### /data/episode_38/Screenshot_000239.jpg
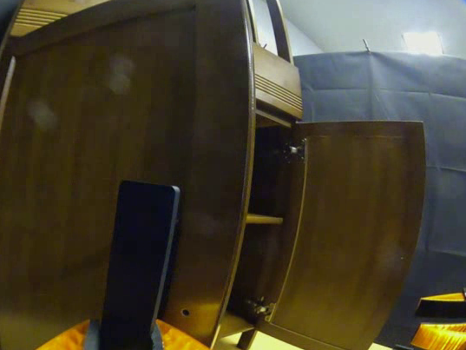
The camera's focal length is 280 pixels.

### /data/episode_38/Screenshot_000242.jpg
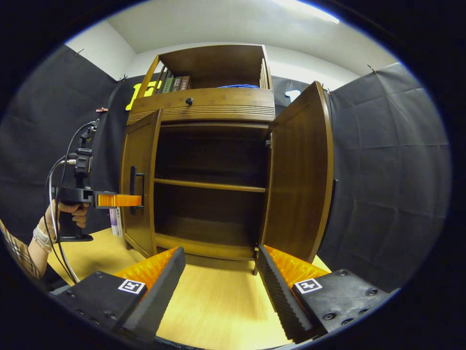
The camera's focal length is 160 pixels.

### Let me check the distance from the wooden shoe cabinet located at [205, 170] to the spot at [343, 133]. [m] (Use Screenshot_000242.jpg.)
~1.043m.

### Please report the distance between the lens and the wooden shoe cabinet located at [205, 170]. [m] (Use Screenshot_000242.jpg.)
~0.792m.

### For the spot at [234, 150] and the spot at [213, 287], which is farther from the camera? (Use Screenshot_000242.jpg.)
The spot at [234, 150].

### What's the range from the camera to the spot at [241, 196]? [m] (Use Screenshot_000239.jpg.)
~0.136m.

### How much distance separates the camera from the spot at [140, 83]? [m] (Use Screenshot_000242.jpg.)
~0.905m.

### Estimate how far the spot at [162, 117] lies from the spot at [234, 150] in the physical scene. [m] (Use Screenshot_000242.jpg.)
~0.415m.

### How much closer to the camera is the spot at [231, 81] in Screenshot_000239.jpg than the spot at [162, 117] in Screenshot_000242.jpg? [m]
0.342m.

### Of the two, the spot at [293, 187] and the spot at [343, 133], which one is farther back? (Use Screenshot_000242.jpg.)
The spot at [343, 133].

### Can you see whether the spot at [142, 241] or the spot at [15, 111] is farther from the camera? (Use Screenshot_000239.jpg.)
The spot at [15, 111].

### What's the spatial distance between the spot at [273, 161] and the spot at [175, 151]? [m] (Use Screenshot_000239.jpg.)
~0.507m.

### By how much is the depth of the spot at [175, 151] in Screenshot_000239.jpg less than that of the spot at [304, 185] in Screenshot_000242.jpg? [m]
0.100m.

